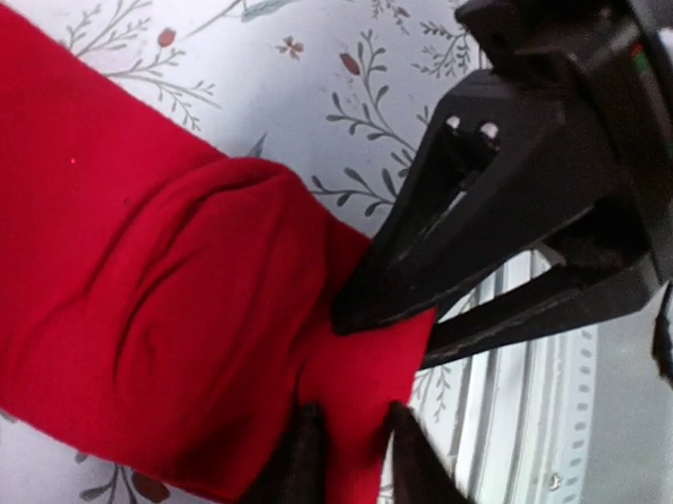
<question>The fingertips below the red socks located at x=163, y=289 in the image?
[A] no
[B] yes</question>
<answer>B</answer>
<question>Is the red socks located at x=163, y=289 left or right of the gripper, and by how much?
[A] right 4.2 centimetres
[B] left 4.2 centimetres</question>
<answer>B</answer>
